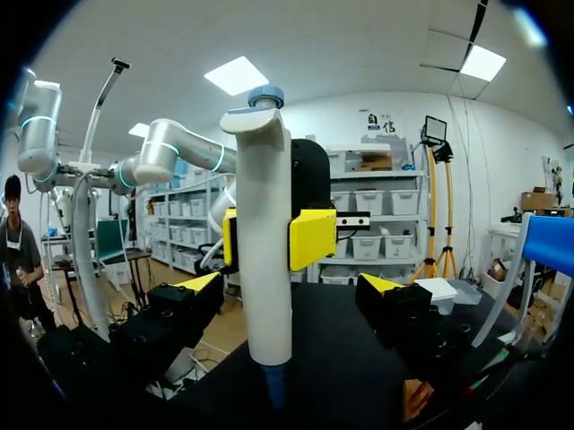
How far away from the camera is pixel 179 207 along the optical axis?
2.688 meters

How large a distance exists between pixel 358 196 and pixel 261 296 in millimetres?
1748

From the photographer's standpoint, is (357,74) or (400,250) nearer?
(400,250)

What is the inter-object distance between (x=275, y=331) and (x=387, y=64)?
2.473 metres

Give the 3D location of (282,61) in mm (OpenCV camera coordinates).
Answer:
(-86, -1632, 1623)

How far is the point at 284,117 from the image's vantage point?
2551mm

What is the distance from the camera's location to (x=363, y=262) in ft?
5.462

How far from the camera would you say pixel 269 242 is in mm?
71

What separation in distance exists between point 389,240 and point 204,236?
2.272 m

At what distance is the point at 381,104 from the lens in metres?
2.040

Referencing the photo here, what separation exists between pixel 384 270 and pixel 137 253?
2301 millimetres

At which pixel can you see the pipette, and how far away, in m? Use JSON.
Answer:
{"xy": [266, 179], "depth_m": 0.071}

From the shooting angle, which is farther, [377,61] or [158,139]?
[377,61]

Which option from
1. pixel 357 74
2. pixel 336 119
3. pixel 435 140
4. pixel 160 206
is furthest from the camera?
pixel 160 206

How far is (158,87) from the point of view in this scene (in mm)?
1667

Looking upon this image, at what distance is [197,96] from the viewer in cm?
214.7

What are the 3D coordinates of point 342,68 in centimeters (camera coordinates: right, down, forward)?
(59.9, -164.0, 170.2)

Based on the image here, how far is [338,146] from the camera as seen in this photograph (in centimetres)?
179.2
